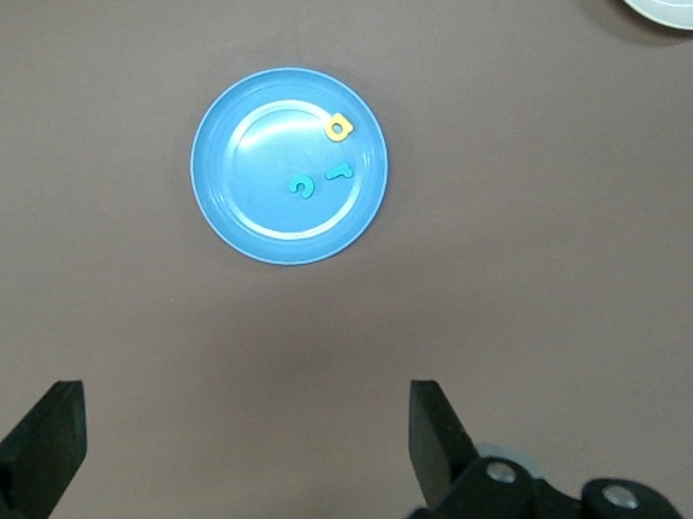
Relative to the gripper's fingertips, the blue plate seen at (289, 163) is positioned 1.6 cm to the right, 4.8 cm up and 40.8 cm forward.
